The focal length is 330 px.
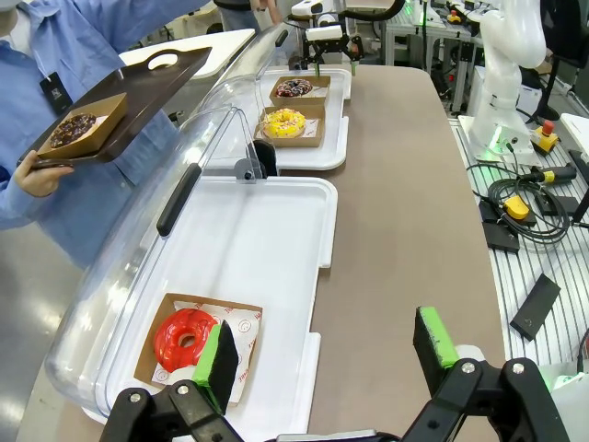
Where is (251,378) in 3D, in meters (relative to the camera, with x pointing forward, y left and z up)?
(0.362, 0.042, -0.175)

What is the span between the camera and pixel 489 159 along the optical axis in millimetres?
891

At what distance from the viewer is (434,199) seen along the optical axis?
0.58m

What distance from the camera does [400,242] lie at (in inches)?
20.34

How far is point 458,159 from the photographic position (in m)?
0.67

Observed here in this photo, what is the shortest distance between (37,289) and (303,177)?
1780mm

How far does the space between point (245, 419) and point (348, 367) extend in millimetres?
139

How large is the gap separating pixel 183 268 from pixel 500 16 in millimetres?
993

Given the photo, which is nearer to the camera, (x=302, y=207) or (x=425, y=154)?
(x=302, y=207)

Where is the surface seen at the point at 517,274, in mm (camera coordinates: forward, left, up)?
(637, -527, -108)

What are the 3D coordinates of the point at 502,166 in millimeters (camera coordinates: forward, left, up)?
(883, -671, 193)

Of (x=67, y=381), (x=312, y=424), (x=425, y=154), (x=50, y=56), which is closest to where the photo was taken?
(x=67, y=381)

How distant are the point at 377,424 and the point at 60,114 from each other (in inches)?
27.78

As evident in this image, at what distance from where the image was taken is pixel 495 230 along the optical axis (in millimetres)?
710

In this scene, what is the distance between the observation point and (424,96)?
2.913 ft

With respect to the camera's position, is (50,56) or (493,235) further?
(493,235)

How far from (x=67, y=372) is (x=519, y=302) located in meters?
0.78

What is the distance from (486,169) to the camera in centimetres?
88.2

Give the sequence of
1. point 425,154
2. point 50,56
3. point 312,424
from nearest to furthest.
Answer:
point 312,424, point 50,56, point 425,154

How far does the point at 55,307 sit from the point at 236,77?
5.224ft

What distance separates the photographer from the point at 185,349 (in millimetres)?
378

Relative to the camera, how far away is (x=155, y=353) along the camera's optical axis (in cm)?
37.7

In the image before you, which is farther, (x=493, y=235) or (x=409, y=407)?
(x=493, y=235)
